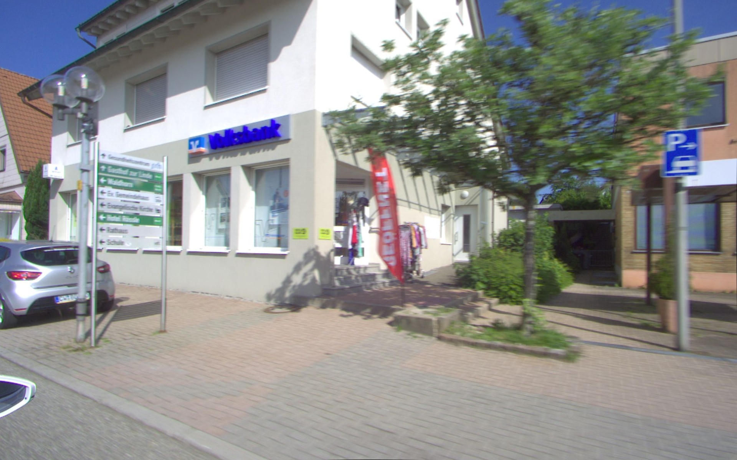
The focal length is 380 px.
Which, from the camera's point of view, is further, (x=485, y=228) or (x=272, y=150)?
(x=485, y=228)

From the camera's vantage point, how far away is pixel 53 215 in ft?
46.8

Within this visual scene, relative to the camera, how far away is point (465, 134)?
409 centimetres

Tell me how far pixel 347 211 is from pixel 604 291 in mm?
8427

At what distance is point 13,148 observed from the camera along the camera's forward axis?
20183 mm

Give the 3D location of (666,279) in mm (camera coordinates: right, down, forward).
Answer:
(4790, 654, 6069)

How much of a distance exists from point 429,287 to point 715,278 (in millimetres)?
9154

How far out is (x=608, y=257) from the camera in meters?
23.4

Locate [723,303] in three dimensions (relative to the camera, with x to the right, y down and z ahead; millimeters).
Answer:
(8961, 1624, 9515)

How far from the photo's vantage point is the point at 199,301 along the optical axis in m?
8.52

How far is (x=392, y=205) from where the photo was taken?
614 centimetres

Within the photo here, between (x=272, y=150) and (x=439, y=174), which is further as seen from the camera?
(x=272, y=150)

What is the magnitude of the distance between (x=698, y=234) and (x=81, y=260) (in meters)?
15.9

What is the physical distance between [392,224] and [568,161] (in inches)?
104

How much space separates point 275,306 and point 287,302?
13.6 inches

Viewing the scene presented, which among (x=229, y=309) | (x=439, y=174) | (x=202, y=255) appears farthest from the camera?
(x=202, y=255)

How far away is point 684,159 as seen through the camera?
202 inches

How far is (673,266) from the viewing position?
20.0 feet

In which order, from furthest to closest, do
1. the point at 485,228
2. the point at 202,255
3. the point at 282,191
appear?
1. the point at 485,228
2. the point at 202,255
3. the point at 282,191

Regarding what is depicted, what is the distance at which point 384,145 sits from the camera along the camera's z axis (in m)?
4.93

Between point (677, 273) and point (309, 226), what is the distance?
21.1ft

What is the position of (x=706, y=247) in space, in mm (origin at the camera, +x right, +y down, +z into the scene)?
(10584, 301, 11798)

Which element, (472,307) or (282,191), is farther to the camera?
(282,191)
